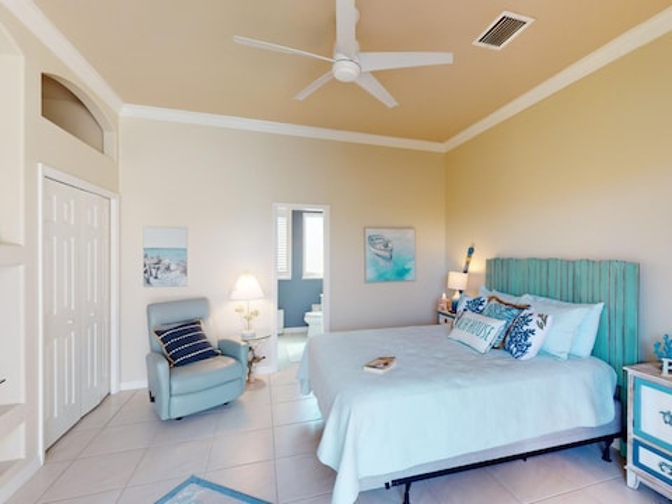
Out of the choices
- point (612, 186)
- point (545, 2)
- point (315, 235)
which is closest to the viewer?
point (545, 2)

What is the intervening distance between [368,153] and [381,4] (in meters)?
2.49

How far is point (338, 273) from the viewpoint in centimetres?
453

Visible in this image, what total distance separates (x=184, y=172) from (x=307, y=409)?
2.93 m

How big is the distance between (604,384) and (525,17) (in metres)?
2.58

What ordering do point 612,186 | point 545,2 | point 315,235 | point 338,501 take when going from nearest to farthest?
point 338,501 → point 545,2 → point 612,186 → point 315,235

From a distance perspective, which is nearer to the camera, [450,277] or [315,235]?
[450,277]

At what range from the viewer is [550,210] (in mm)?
3001

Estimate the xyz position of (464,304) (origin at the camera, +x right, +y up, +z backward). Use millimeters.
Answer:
(1326, -538, -3344)

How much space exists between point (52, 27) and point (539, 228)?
4253 millimetres

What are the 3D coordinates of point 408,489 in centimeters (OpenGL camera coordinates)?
(42, -135, -190)

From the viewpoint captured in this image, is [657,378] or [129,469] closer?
[657,378]

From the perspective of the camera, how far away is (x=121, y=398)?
3.70 metres

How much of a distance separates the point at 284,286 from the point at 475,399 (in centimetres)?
484

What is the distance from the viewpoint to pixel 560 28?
2.25 meters

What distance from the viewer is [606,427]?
88.8 inches

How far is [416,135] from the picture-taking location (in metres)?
4.50

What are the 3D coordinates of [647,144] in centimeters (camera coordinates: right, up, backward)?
(223, 76, -220)

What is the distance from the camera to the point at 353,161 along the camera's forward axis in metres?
4.58

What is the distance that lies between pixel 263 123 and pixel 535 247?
339cm

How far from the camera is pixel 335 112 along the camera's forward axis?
3.86 meters

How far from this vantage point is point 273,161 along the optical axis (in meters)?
4.33

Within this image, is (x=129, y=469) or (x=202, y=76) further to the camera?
(x=202, y=76)
